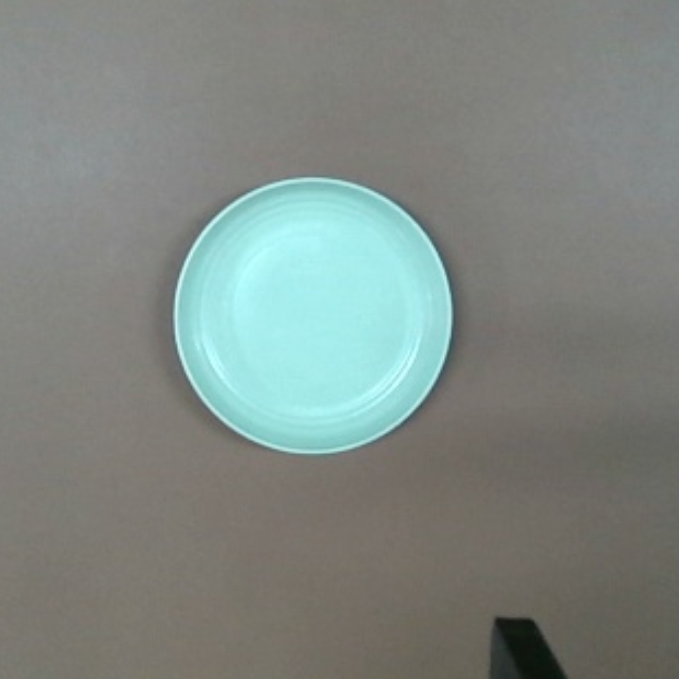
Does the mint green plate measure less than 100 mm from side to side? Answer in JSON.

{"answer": false}

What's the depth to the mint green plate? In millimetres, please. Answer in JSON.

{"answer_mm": 630}

